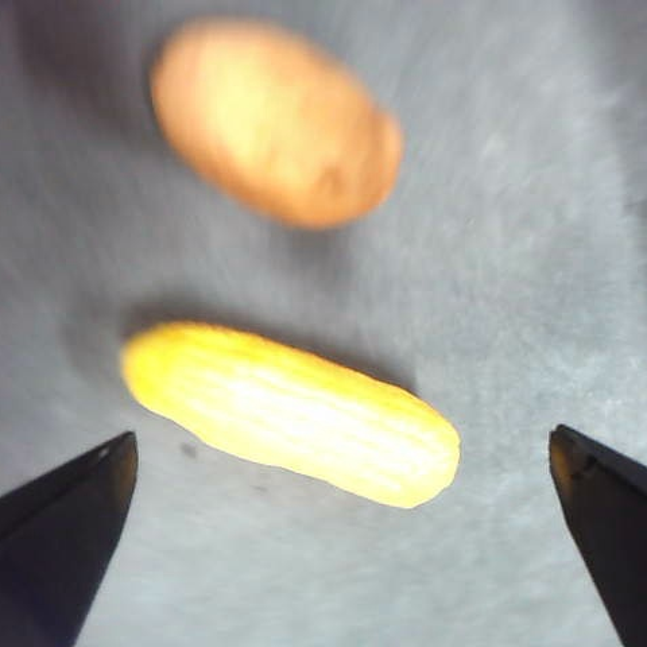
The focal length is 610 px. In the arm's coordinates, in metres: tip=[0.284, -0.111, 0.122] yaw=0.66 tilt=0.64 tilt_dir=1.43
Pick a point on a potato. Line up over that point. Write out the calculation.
Potato: pixel (259, 111)
Where the gripper would land: (229, 420)
Offset right in the image ≈ 0.002 m
Offset up in the image ≈ 0.099 m
Image right, in the arm's axes = (cos(yaw), sin(yaw)) = (cos(0.66), sin(0.66)) = (0.790, 0.613)
Image up, in the arm's axes = (-sin(yaw), cos(yaw)) = (-0.613, 0.790)
Move = offset right × image right + offset up × image up = 0.002 × (0.790, 0.613) + 0.099 × (-0.613, 0.790) = (-0.059, 0.079) m
Goal = tip + move = (0.284, -0.111) + (-0.059, 0.079) = (0.225, -0.032) m
Distance to move = √((-0.059)² + 0.079²) = 0.099 m
Lined up to begin with (within 0.02 m)? 0.099 ≥ 0.02, so no
